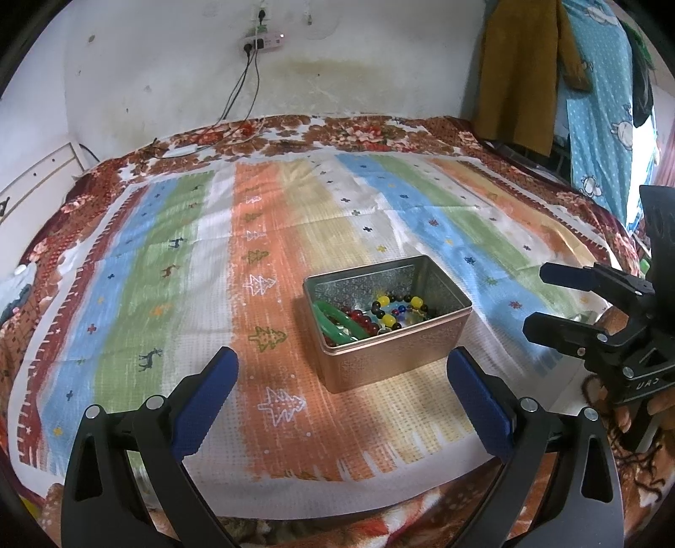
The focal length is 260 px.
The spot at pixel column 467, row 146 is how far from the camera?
Around 1017 millimetres.

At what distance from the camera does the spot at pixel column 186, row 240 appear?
399 millimetres, roughly.

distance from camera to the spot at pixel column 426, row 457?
Around 169 millimetres.

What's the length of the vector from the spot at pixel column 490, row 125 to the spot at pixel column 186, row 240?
Close to 1367 millimetres.

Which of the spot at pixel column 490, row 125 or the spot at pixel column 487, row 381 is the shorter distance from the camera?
The spot at pixel column 487, row 381, it seems.

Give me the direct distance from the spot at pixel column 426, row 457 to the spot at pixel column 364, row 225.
About 376 millimetres apart.

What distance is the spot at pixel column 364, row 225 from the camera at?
Maybe 454 millimetres.

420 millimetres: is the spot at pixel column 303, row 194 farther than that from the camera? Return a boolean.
true

